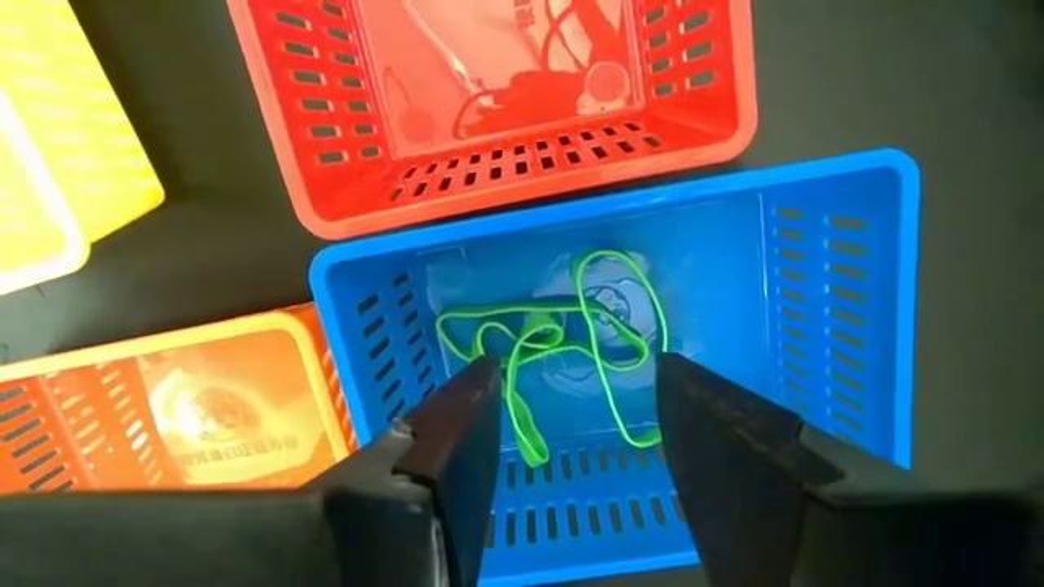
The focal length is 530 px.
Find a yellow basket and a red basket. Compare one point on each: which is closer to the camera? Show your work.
Yellow basket: pixel (77, 176), depth ~ 14.0 cm
Red basket: pixel (454, 106), depth ~ 17.6 cm
Depths: 14.0 < 17.6
Answer: yellow basket
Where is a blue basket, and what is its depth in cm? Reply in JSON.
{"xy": [774, 250], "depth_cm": 18.5}
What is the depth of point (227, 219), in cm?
19.3
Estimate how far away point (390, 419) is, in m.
0.162
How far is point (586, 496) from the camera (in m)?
0.187
